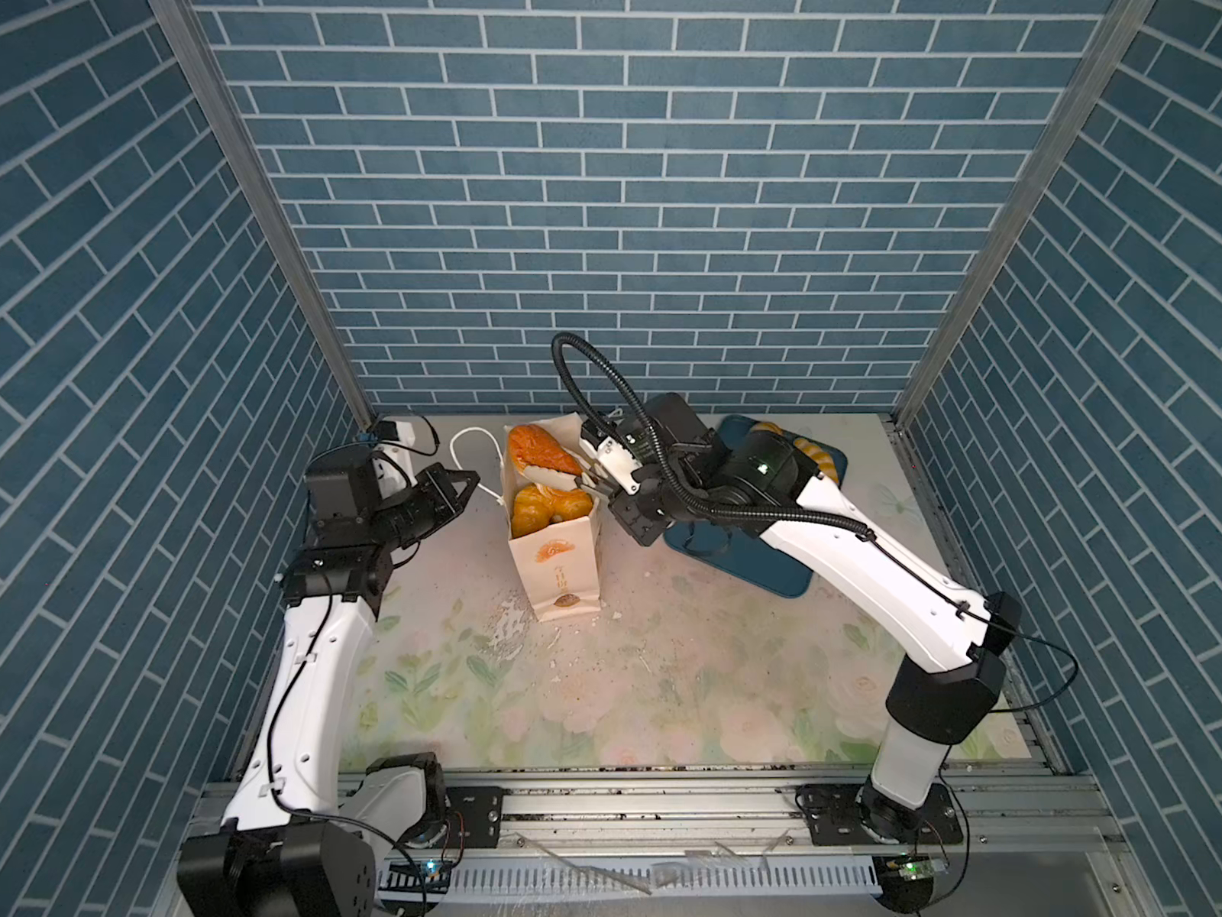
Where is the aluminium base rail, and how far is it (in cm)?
(517, 844), 73.5 cm
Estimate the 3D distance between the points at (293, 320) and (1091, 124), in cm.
130.1
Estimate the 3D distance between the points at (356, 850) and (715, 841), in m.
0.497
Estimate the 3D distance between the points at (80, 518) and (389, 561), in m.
0.337
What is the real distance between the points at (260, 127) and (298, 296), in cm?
27.3
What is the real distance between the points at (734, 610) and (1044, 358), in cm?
62.6
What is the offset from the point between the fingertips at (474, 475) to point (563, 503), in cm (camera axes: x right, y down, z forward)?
10.7, 4.6, 13.8
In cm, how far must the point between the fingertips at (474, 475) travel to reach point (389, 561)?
20.2
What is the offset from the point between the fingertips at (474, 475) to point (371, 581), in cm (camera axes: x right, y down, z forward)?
-4.3, 9.7, -22.2
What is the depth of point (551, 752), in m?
0.812
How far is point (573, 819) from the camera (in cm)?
76.5
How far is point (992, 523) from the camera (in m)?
0.987
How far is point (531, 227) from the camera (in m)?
0.957
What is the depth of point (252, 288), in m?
0.896
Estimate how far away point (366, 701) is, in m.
0.856
